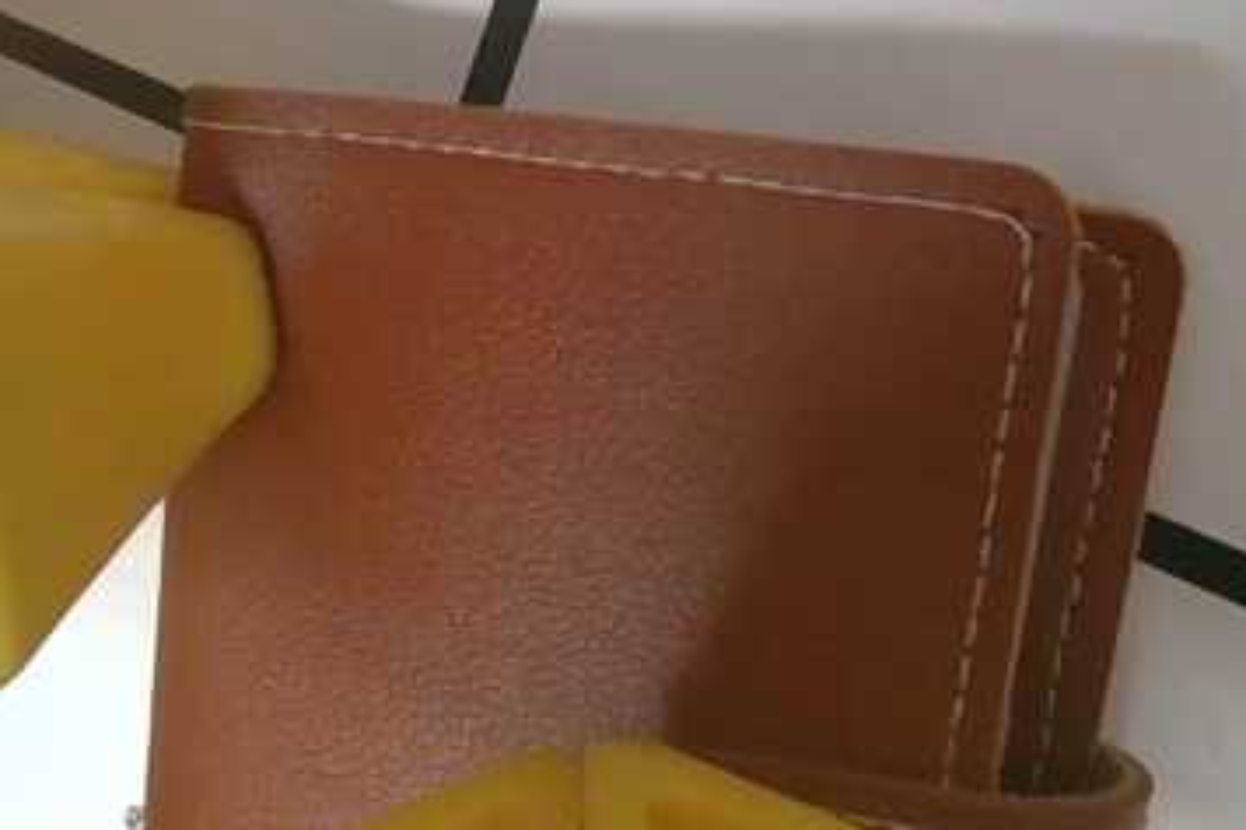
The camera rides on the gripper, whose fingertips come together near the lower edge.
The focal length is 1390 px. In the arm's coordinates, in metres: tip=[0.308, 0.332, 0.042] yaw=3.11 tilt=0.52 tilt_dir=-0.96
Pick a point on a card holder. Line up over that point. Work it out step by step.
Card holder: pixel (691, 439)
Where the gripper would land: (636, 758)
Error right in the image ≈ 0.004 m
Error up in the image ≈ 0.024 m
Image right, in the arm's axes = (cos(yaw), sin(yaw)) = (cos(3.11), sin(3.11)) = (-1.000, 0.032)
Image up, in the arm's axes = (-sin(yaw), cos(yaw)) = (-0.032, -1.000)
Move = error right × image right + error up × image up = 0.004 × (-1.000, 0.032) + 0.024 × (-0.032, -1.000) = (-0.005, -0.024) m
New position = tip + move = (0.308, 0.332) + (-0.005, -0.024) = (0.303, 0.308) m
Length of the move = √((-0.005)² + (-0.024)²) = 0.025 m
Lined up to begin with (within 0.02 m)? 0.025 ≥ 0.02, so no
